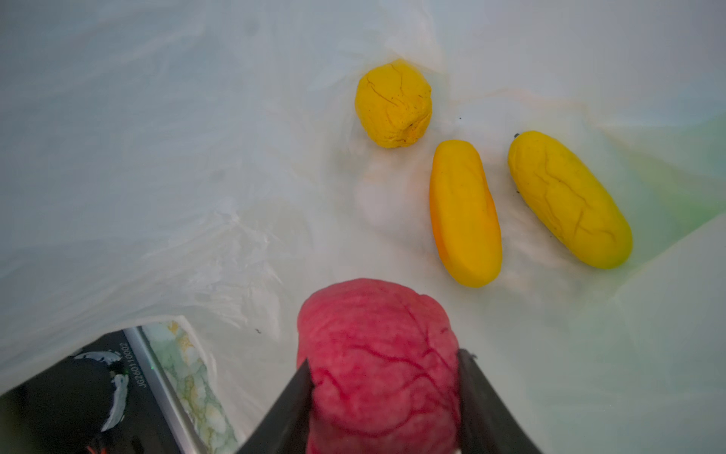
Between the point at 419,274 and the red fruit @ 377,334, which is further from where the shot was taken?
The more distant is the point at 419,274.
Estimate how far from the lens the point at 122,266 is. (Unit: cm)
Roughly 25.1 centimeters from the viewpoint.
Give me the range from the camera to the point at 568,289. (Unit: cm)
Maybe 21.1 centimeters.
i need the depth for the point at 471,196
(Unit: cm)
The depth is 20.0 centimeters.
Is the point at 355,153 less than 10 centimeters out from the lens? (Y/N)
N.
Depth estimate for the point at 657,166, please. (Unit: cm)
It's roughly 24.1 centimeters from the lens.
